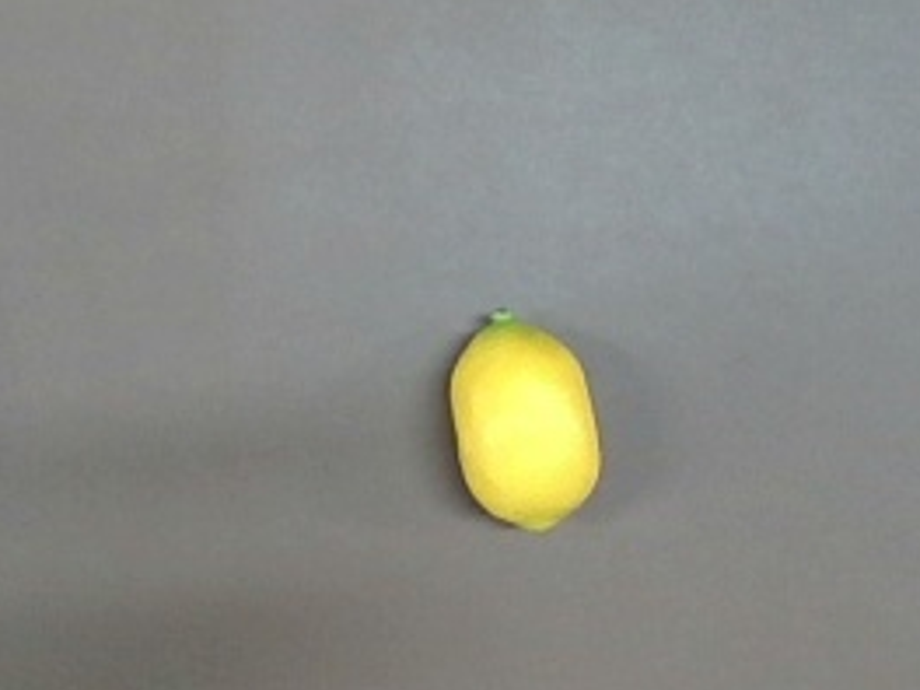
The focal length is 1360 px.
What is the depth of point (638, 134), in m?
0.593
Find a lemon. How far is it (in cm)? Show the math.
Location: (529, 450)
Endpoints: (509, 314), (540, 529)
Apparent size = sqrt((540 - 509)^2 + (529 - 314)^2) = 217 px
Real size: about 9.1 cm
Distance = focal length * real size / apparent size = 1360 * 9.1 / 217 = 57.0 cm
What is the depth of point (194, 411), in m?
0.605
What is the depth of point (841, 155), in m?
0.594
